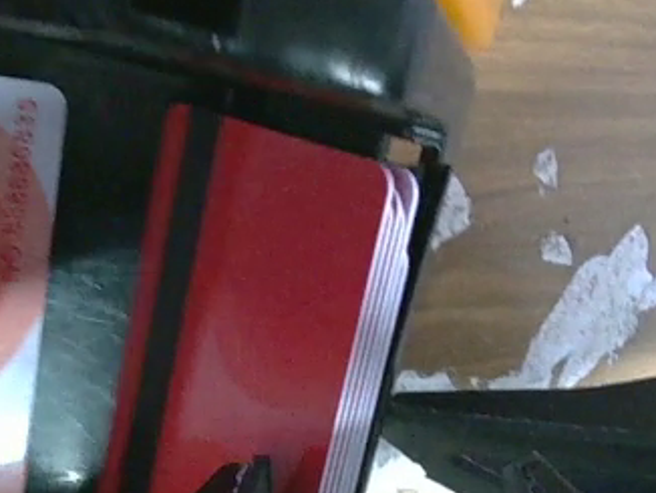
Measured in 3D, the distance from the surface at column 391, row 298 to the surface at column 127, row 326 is 4.5 cm.
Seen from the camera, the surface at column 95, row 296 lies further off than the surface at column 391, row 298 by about 2.3 cm.
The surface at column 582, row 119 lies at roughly 16.6 cm from the camera.
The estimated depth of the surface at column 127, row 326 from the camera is 11.8 cm.
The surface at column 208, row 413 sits 10.6 cm from the camera.
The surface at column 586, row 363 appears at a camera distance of 18.6 cm.
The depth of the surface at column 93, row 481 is 12.2 cm.
